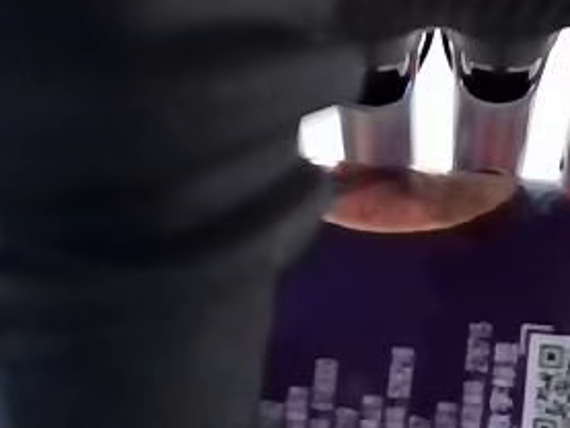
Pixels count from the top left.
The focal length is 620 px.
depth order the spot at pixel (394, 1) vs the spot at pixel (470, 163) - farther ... the spot at pixel (470, 163)
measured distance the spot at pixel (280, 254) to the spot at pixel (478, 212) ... 5 cm
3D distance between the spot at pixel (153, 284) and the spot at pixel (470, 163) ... 9 cm
